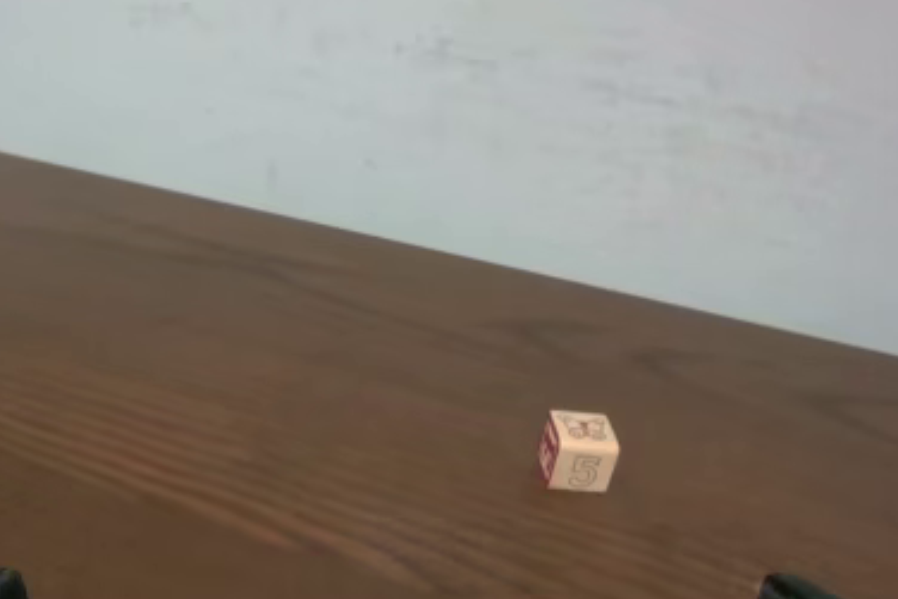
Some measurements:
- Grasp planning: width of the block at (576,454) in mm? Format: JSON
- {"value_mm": 37}
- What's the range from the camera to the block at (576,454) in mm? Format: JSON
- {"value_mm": 379}
